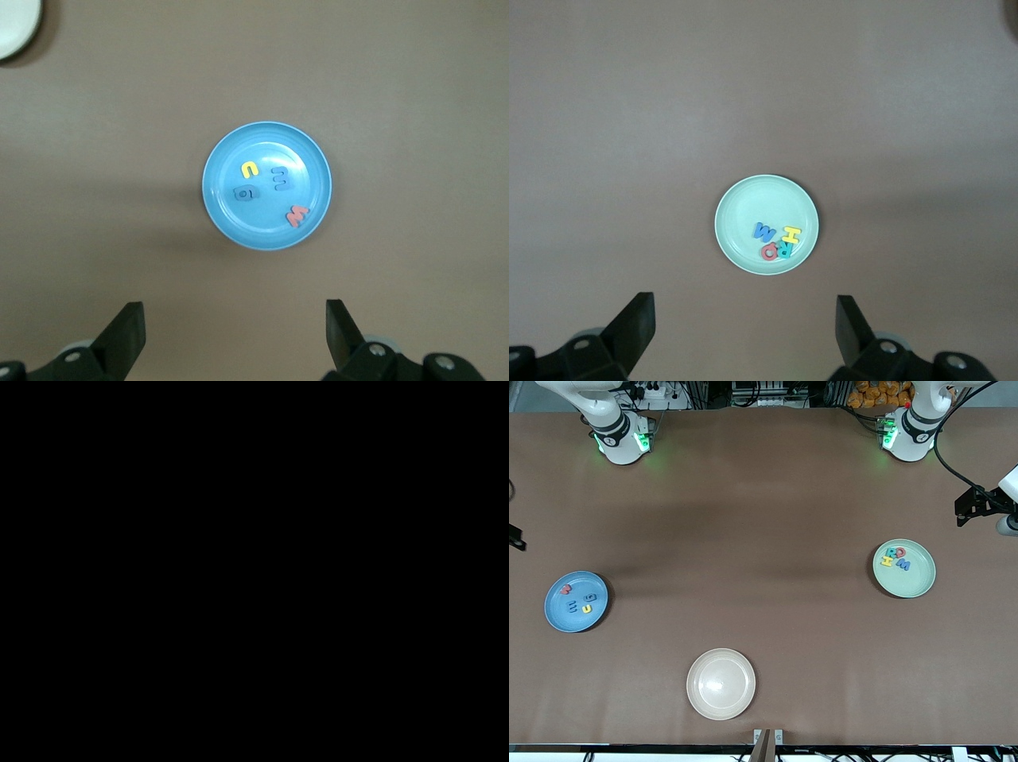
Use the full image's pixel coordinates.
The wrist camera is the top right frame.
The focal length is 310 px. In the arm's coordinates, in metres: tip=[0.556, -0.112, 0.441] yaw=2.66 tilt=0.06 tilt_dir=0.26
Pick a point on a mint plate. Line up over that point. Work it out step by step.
Mint plate: pixel (747, 204)
Spot straight below the gripper: (771, 195)
Offset right in the picture: about -0.049 m
Offset up in the picture: about -0.019 m
Picture right, in the arm's axes = (cos(yaw), sin(yaw)) = (cos(2.66), sin(2.66)) = (-0.886, 0.463)
Picture up, in the arm's axes = (-sin(yaw), cos(yaw)) = (-0.463, -0.886)
Move = offset right * picture right + offset up * picture up = -0.049 * (-0.886, 0.463) + (-0.019) * (-0.463, -0.886) = (0.052, -0.006) m
New position = tip + move = (0.556, -0.112) + (0.052, -0.006) = (0.608, -0.118) m
Distance to move = sqrt(0.052^2 + (-0.006)^2) = 0.052 m
Lined up to begin with (within 0.02 m)? 0.052 >= 0.02, so no
